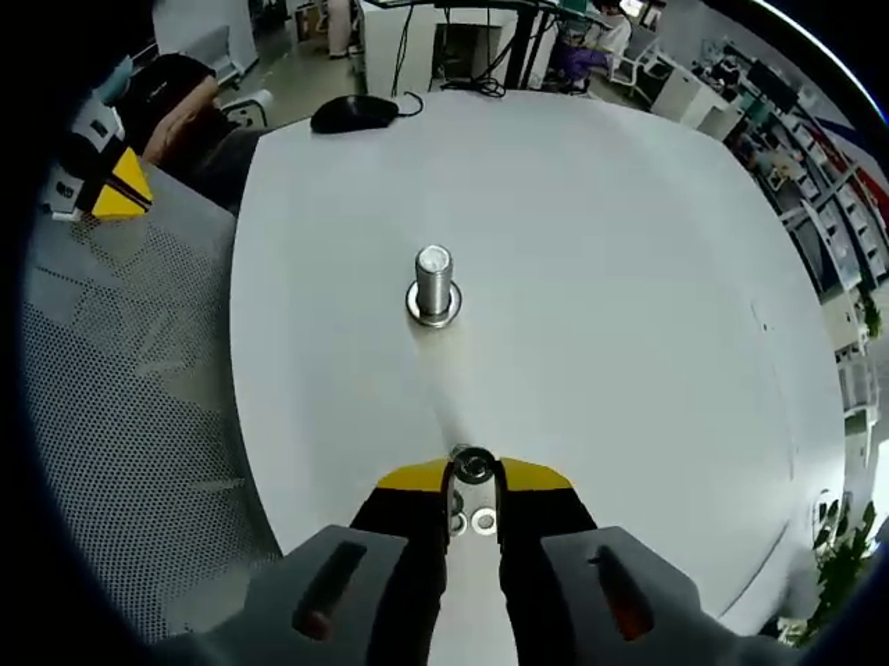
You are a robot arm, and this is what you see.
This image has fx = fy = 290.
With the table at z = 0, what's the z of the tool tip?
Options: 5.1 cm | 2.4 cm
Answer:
5.1 cm
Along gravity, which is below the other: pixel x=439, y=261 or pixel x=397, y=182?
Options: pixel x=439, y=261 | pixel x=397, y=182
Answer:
pixel x=397, y=182
